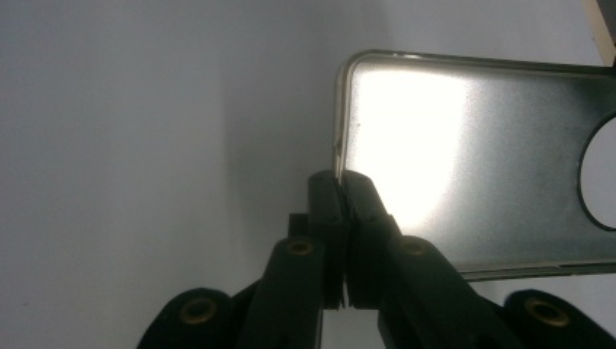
Q1. So how far away from us is pixel (x=134, y=151) in this picture?
(A) 8.9 inches
(B) 5.8 inches
(C) 13.8 inches
A1. (B) 5.8 inches

Q2. Find the depth of the case at (x=471, y=181).
(A) 11.1 inches
(B) 17.7 inches
(C) 6.9 inches
(D) 4.3 inches
A2. (D) 4.3 inches

Q3. distance camera pixel (x=336, y=211)
(A) 1.2 inches
(B) 3.1 inches
(C) 1.9 inches
(D) 5.1 inches
A3. (B) 3.1 inches

